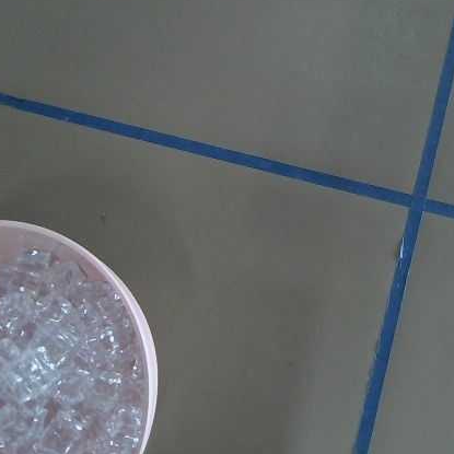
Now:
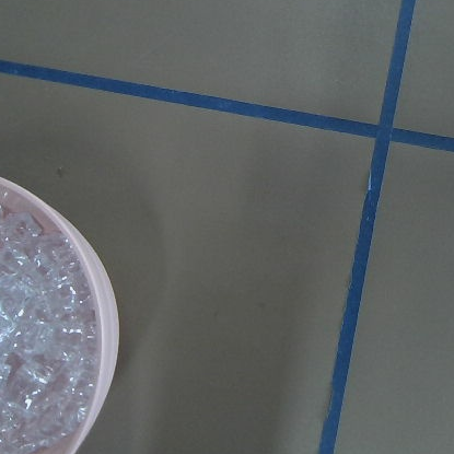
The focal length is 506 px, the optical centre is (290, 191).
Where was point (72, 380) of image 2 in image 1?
[110, 431]
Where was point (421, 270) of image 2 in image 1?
[447, 340]
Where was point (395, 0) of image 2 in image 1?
[434, 76]
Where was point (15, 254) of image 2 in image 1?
[60, 301]
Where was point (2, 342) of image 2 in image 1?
[46, 391]
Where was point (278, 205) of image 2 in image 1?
[312, 266]
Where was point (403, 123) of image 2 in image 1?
[436, 194]
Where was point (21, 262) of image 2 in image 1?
[65, 309]
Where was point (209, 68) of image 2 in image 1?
[253, 128]
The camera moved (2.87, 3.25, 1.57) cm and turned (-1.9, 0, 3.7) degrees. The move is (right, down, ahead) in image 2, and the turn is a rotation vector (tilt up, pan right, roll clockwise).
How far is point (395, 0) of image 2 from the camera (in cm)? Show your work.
Match in image 1: (434, 76)
Lens distortion: small
Without the rotation = (434, 76) rotated by (1.9, 0, -3.7) degrees = (427, 49)
Disparity in y = 49 − 0 = 49 px
Pixels from centre = 49 − 191 = -142 px
Depth = (focal length × move down − pixels from centre × move ahead) / disparity = (506 × 3.25 − (-142) × 1.57) / 49 = (1644.5 − (-222.94)) / 49 = 1867.44 / 49 = 38.1 cm
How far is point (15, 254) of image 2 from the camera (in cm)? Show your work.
Match in image 1: (60, 301)
Lens distortion: small
Without the rotation = (60, 301) rotated by (1.9, 0, -3.7) degrees = (69, 298)
Disparity in x = 69 − 15 = 54 px
Pixels from centre = 69 − 290 = -221 px
Depth = (focal length × move right − pixels from centre × move ahead) / disparity = (506 × 2.87 − (-221) × 1.57) / 54 = (1452.22 − (-346.97)) / 54 = 1799.19 / 54 = 33.3 cm
